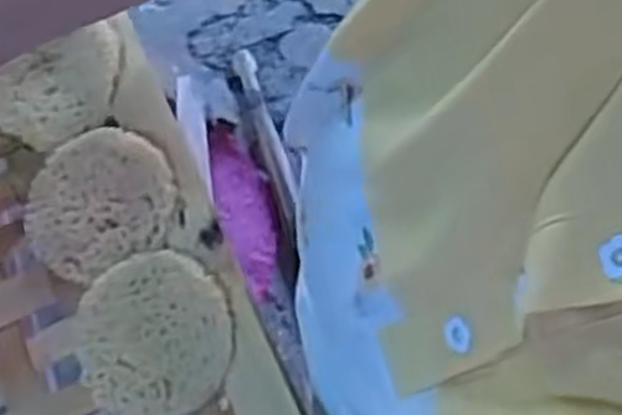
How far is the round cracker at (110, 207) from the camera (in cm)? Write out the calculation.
Endpoints: (28, 241), (169, 165)
True span ≈ 8.3 cm
Span in pixels = √((169 - 28)² + (241 - 165)²) = 160 px
Focal length ≈ 930 px
Distance from the camera = focal length × true span / span in pixels = 930 × 8.3 / 160 = 48.2 cm
